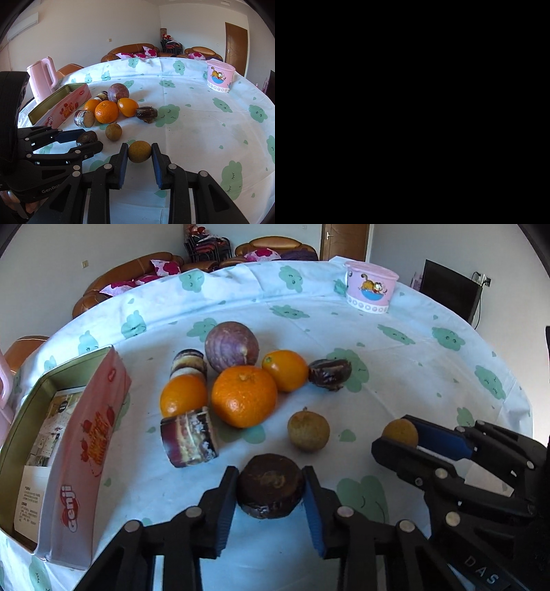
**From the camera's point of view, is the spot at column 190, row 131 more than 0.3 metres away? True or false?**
false

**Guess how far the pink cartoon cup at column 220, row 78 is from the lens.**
0.22 metres

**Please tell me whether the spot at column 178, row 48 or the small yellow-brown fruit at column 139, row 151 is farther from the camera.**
the spot at column 178, row 48

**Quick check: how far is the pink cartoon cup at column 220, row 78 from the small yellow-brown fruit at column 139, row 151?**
0.30 metres

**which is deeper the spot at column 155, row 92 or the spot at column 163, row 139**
the spot at column 155, row 92

